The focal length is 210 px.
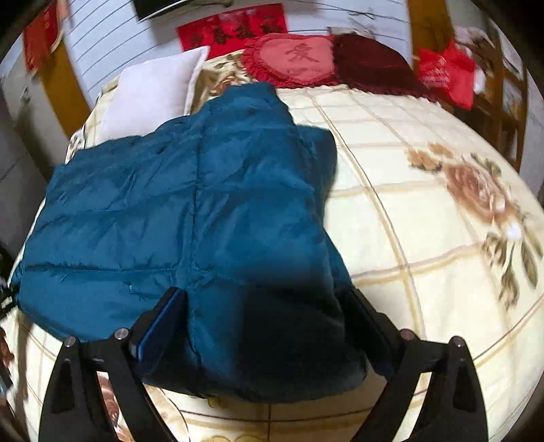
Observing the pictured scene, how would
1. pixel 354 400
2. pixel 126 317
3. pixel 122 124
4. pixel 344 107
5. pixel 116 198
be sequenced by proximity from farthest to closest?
pixel 122 124
pixel 344 107
pixel 116 198
pixel 126 317
pixel 354 400

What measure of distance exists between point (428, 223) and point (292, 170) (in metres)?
0.154

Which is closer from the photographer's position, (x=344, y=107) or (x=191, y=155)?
(x=191, y=155)

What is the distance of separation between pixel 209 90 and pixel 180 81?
0.526ft

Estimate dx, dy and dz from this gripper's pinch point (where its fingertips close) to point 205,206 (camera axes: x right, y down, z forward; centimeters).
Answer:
(-4.0, -5.4, 0.7)

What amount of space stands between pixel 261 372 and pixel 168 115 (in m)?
0.690

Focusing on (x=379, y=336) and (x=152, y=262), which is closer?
(x=379, y=336)

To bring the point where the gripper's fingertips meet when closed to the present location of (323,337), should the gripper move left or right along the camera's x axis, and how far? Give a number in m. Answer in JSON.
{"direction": "right", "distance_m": 0.027}

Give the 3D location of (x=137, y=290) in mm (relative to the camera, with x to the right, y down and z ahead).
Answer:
(-87, 41, 123)

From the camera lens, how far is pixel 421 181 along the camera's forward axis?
0.658ft

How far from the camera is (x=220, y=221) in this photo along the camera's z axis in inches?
4.84

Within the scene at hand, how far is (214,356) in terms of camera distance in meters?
0.085

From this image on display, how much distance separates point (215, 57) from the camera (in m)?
0.652

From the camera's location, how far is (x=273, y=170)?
0.139m

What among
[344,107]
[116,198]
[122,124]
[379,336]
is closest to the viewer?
[379,336]

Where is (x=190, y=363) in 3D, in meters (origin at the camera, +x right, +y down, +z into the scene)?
(-0.037, 0.068, 0.087)

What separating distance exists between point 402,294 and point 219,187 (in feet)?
0.530

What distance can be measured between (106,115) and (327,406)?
3.070ft

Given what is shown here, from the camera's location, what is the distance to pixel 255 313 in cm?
9.2

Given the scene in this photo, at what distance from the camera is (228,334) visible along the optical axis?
0.089 meters

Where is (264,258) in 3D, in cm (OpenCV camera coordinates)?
(0.1, 1.3, 10.5)

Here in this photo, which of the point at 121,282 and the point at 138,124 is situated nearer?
the point at 121,282

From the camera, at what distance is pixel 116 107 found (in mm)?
509

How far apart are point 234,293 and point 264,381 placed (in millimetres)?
46

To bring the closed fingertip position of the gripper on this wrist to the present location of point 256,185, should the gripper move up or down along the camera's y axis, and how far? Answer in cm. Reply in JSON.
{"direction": "up", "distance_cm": 6.8}

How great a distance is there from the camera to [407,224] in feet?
0.556

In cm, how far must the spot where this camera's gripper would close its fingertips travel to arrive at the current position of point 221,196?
6.8
